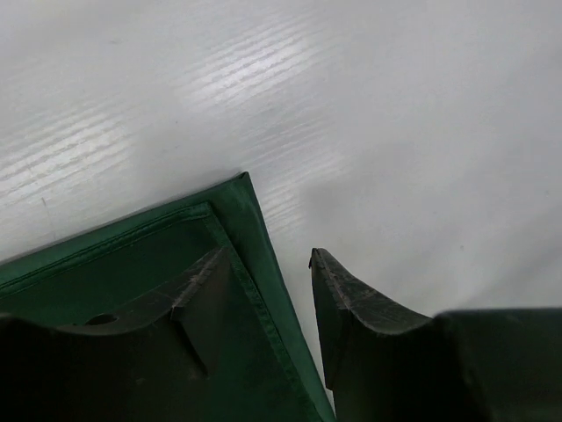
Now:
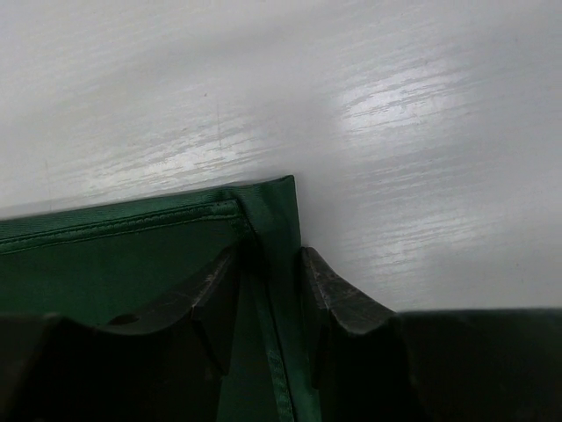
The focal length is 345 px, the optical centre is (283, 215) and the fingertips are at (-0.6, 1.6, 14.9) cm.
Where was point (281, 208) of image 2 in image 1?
[245, 203]
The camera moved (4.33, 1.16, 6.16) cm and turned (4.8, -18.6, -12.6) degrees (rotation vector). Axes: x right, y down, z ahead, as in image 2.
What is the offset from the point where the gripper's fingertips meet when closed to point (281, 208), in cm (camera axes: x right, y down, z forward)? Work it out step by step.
Match in image 1: (245, 203)
Lens distortion: small
Without the rotation = (245, 203) rotated by (-4.8, 18.6, 12.6) degrees = (358, 236)
Disparity in x = 358 - 281 = 77 px
Pixels from centre = 358 - 283 = 75 px
Depth = (focal length * move right - pixels from centre * move ahead) / disparity = (345 * 4.33 - 75 * 6.16) / 77 = (1493.85 - 462) / 77 = 1031.85 / 77 = 13.4 cm
Right of the camera = (x - centre x) * depth / focal length = (281 - 283) * 13.4 / 345 = -0.1 cm
Down from the camera = (y - centre y) * depth / focal length = (208 - 215) * 13.4 / 345 = -0.3 cm
Offset = (right, down, depth) - fingertips = (-0.1, -0.3, 13.4) - (-0.6, 1.6, 14.9) = (0.5, -1.9, -1.5) cm
Between the fingers? no
